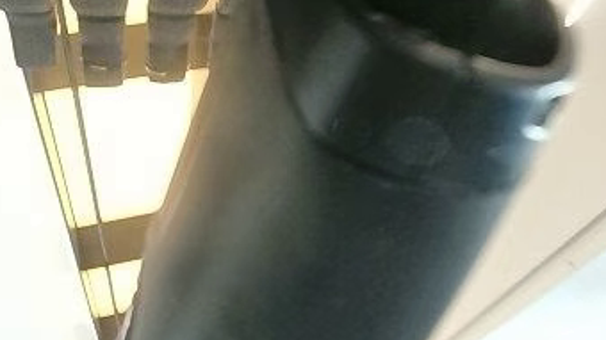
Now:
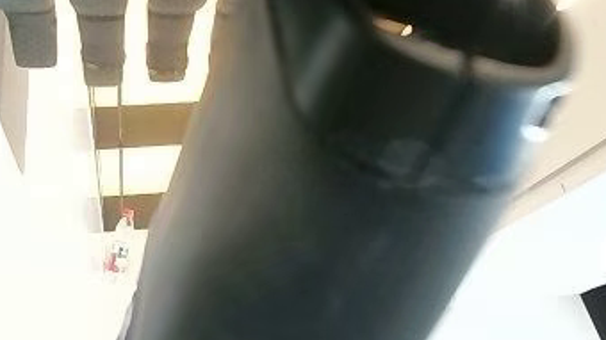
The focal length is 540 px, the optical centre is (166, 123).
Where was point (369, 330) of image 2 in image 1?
on the gripper
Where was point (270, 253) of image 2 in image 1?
on the gripper
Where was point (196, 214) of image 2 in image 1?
on the gripper
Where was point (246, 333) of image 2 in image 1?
on the gripper
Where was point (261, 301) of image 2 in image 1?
on the gripper
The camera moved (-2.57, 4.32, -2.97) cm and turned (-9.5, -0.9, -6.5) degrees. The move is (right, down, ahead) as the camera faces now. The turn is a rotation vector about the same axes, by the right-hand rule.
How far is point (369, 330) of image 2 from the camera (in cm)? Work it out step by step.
In image 1: it moves with the camera, so can't triangulate
Depth by eye: about 6.3 cm
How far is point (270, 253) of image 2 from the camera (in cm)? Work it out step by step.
In image 1: it moves with the camera, so can't triangulate
Depth by eye: about 6.1 cm
